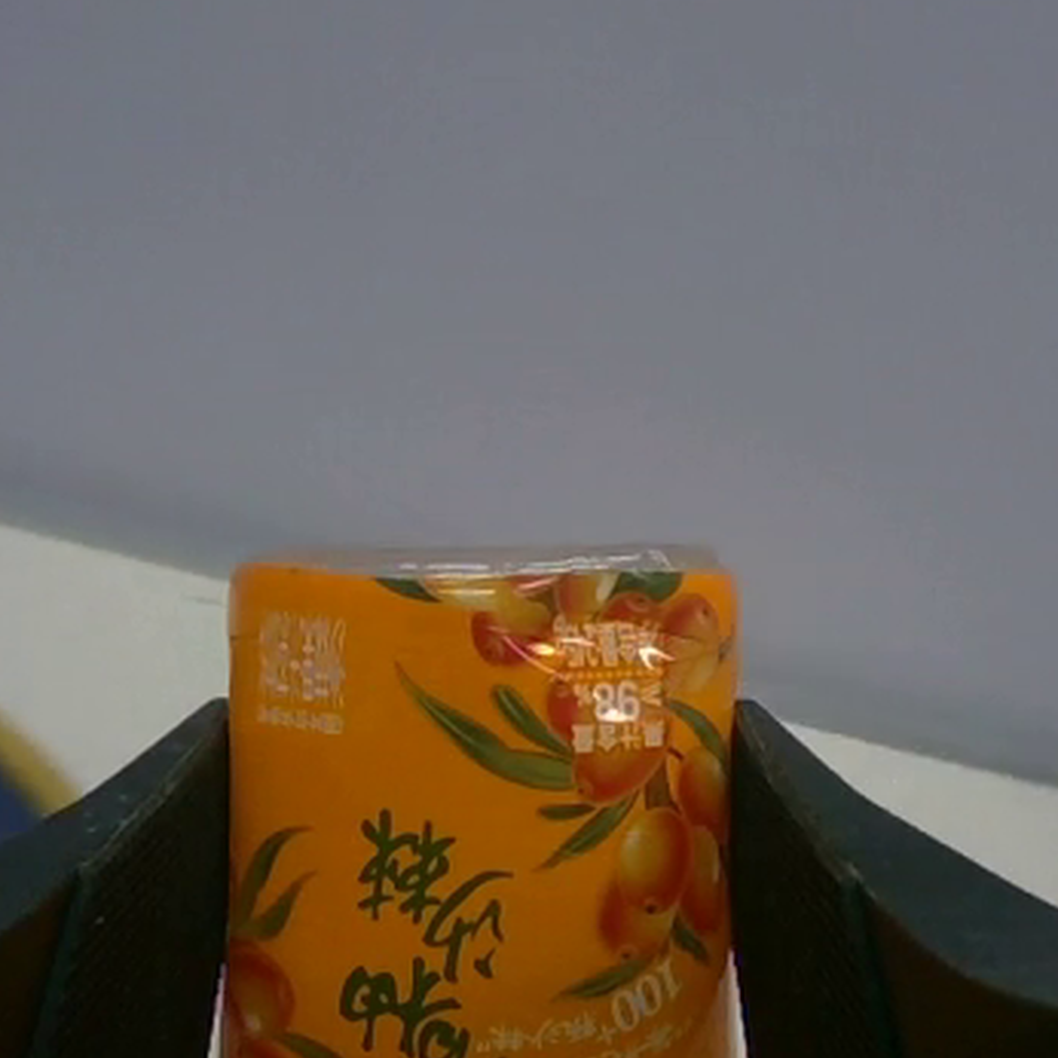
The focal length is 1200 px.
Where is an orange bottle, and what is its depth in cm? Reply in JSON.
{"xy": [478, 1038], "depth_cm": 11.4}
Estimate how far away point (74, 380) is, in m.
0.674
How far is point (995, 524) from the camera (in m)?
0.760
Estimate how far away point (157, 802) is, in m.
0.102
